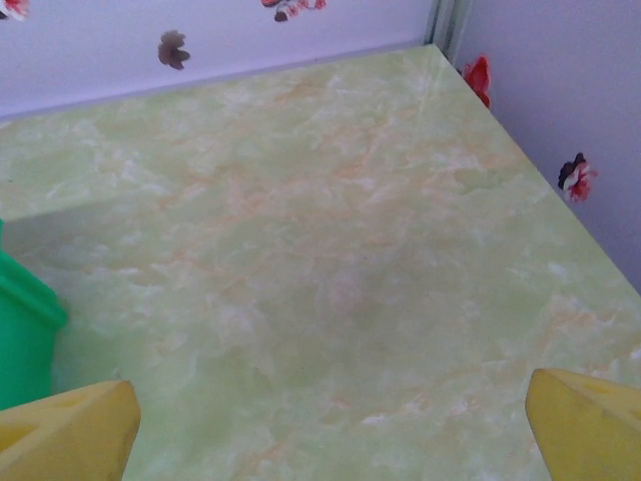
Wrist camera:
1. How far does the green bin near (32, 315) sit to either side of the jaws, in m?
0.179 m left
2. How much more forward travel do the fingers need to be level with the green bin near (32, 315), in m?
Roughly 0.125 m
